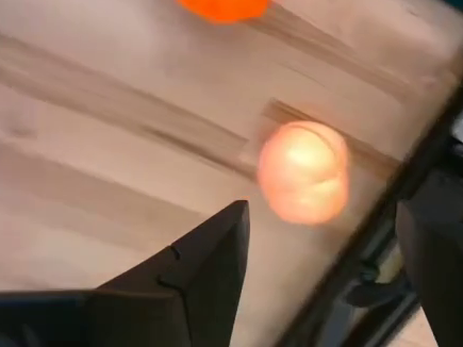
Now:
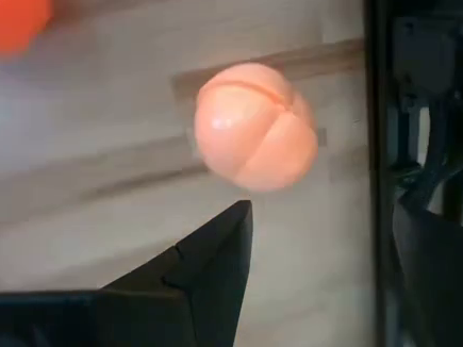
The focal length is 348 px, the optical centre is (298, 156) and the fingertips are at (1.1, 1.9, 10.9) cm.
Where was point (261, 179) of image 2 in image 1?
[291, 210]
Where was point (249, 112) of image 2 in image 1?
[317, 162]
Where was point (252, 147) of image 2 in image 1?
[303, 185]
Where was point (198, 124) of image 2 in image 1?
[274, 145]
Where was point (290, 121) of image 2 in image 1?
[338, 186]
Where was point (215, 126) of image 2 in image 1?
[288, 155]
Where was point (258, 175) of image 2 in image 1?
[292, 206]
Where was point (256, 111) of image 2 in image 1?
[322, 164]
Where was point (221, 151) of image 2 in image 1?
[279, 175]
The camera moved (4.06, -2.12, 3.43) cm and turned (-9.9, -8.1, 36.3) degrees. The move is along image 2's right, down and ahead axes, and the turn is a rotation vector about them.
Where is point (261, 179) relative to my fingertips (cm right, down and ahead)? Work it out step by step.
Match in image 1: (291, 210)
Lens distortion: small
Corrected for the turn = (291, 210) rotated by (9.9, 8.1, -36.3) degrees = (352, 132)
Disparity in x = 352 - 261 = 91 px
Pixels from centre = 352 - 298 = 54 px
Depth = (focal length · move right - pixels from centre · move ahead) / disparity = (348 · 4.06 - 54 · 3.43) / 91 = (1412.88 - 185.22) / 91 = 1227.66 / 91 = 13.5 cm
Right of the camera = (x - centre x) · depth / focal length = (261 - 298) · 13.5 / 348 = -1.4 cm
Down from the camera = (y - centre y) · depth / focal length = (179 - 156) · 13.5 / 348 = 0.9 cm
From the fingertips = (right, down, depth) - fingertips = (-1.4, 0.9, 13.5) - (1.1, 1.9, 10.9) = (-2.5, -1.0, 2.6) cm
Between the fingers? no
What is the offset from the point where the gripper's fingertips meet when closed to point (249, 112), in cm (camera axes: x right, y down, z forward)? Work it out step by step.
Match in image 1: (317, 162)
Lens distortion: small
Corrected for the turn = (317, 162) rotated by (9.9, 8.1, -36.3) degrees = (345, 77)
Disparity in x = 345 - 249 = 96 px
Pixels from centre = 345 - 298 = 47 px
Depth = (focal length · move right - pixels from centre · move ahead) / disparity = (348 · 4.06 - 47 · 3.43) / 96 = (1412.88 - 161.21) / 96 = 1251.67 / 96 = 13.0 cm
Right of the camera = (x - centre x) · depth / focal length = (249 - 298) · 13.0 / 348 = -1.8 cm
Down from the camera = (y - centre y) · depth / focal length = (112 - 156) · 13.0 / 348 = -1.6 cm
From the fingertips = (right, down, depth) - fingertips = (-1.8, -1.6, 13.0) - (1.1, 1.9, 10.9) = (-2.9, -3.5, 2.1) cm
Between the fingers? no
